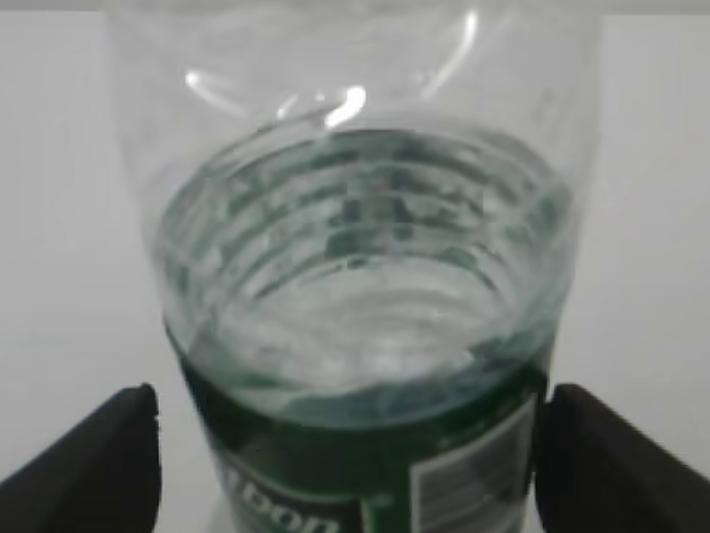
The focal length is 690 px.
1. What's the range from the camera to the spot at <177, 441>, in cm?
18.0
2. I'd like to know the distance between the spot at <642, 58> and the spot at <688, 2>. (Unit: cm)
7.1
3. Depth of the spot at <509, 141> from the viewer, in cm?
27.2
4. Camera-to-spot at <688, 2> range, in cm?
35.5
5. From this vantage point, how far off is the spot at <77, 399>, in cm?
19.3
